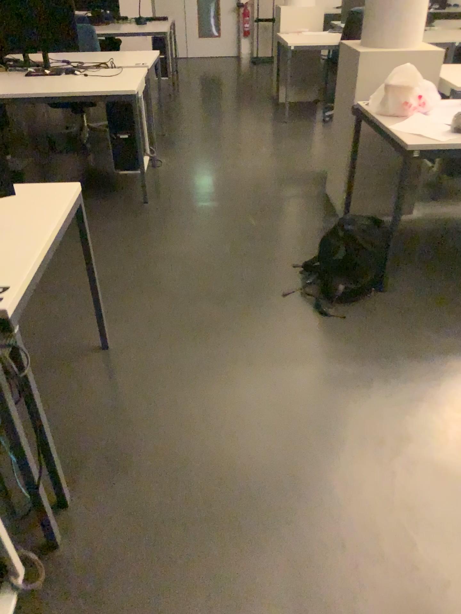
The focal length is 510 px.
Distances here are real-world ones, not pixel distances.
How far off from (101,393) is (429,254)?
76.4 inches

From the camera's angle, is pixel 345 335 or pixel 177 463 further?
pixel 345 335

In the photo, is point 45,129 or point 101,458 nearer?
point 101,458

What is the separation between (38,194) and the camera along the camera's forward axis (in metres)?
1.70

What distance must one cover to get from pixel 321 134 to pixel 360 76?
2.01 meters

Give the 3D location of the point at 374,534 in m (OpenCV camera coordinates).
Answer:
(0.42, 0.67, 1.46)

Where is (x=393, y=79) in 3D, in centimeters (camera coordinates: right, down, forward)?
(79, -107, 246)

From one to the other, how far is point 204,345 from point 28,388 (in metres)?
1.05

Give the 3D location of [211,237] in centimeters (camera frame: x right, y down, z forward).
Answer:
(-11, -38, 308)

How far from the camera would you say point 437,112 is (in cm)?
257

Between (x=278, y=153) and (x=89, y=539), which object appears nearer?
(x=89, y=539)

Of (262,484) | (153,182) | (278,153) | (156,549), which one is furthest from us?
(278,153)

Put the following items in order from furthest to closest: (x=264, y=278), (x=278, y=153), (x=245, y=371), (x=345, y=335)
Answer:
1. (x=278, y=153)
2. (x=264, y=278)
3. (x=345, y=335)
4. (x=245, y=371)

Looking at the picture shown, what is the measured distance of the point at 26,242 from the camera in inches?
56.1

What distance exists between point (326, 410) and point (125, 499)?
772 millimetres

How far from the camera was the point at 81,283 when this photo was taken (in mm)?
2660

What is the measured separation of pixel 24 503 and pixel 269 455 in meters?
0.76

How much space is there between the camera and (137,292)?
257 centimetres

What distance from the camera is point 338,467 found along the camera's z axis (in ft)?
5.45

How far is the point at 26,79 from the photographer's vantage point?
3398 millimetres

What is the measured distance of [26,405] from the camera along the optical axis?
1.22 meters

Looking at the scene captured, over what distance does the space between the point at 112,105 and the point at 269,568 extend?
9.89 ft

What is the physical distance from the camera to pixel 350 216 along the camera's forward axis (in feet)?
10.3
